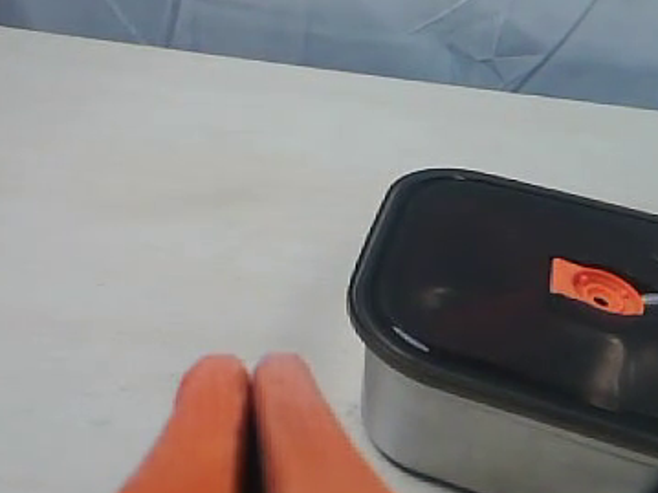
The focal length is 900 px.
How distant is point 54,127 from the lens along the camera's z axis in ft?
1.86

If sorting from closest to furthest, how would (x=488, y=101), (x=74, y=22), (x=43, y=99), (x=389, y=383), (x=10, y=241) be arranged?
(x=389, y=383), (x=10, y=241), (x=43, y=99), (x=488, y=101), (x=74, y=22)

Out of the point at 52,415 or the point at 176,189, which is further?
the point at 176,189

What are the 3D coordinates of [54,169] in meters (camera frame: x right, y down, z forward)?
(-0.165, -0.046, 0.527)

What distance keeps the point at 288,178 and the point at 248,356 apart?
16.9cm

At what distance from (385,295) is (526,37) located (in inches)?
19.45

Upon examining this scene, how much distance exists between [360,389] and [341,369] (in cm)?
1.4

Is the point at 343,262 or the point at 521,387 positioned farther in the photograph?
the point at 343,262

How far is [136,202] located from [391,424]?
8.57 inches

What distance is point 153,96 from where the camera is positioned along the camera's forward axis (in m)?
0.63

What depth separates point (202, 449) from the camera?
0.09 metres

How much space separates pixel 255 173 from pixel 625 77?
397 millimetres

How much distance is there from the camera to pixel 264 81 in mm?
674

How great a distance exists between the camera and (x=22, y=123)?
1.859ft

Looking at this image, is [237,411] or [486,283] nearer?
[237,411]

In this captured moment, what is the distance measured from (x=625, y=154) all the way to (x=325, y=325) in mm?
314

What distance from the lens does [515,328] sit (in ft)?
1.15

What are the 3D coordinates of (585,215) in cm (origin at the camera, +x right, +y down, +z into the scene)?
(11.8, -1.5, 43.4)

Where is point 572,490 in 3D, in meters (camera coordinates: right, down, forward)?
(0.089, 0.089, 0.354)

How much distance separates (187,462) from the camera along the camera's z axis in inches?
3.48

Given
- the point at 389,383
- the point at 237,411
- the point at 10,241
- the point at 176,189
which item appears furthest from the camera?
the point at 176,189

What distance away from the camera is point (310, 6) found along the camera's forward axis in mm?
764

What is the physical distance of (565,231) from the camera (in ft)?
1.38
